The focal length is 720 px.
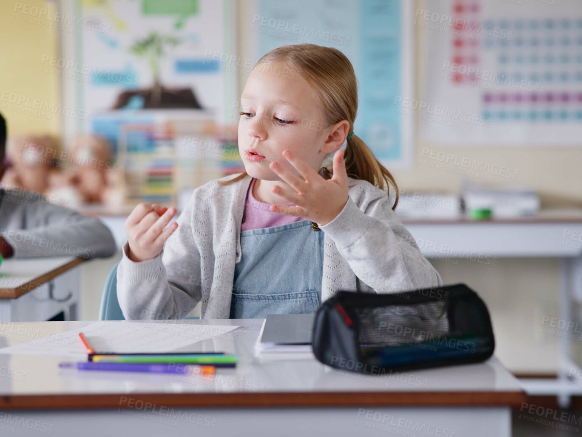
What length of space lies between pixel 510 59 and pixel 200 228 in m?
2.19

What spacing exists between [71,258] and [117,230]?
1.01 m

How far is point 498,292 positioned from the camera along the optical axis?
3.13m

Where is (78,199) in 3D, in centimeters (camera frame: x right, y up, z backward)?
(-90, 8, -300)

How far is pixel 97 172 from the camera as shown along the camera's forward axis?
3.06 m

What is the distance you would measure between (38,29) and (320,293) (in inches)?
91.7

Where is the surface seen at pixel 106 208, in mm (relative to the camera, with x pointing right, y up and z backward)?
(-767, 42, -2941)

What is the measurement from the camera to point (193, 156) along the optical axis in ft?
10.2

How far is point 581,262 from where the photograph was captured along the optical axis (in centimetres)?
280

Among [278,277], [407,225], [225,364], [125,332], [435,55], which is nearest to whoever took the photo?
[225,364]

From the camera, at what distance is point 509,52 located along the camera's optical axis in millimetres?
3098

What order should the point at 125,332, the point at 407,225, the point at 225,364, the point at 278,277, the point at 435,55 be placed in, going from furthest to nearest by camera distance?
the point at 435,55, the point at 407,225, the point at 278,277, the point at 125,332, the point at 225,364

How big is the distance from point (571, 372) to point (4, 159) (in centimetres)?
226

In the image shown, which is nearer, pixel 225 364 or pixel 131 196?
pixel 225 364

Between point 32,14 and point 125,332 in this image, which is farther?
point 32,14

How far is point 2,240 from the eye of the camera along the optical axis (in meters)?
1.71

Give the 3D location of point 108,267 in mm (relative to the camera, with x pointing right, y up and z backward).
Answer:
(-830, -220, -3220)

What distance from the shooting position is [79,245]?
183 cm

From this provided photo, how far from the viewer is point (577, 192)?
3124 mm

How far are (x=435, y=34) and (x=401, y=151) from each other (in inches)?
20.3

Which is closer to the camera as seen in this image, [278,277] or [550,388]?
[278,277]

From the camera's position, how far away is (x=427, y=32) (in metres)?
3.10

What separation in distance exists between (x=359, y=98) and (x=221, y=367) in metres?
2.44
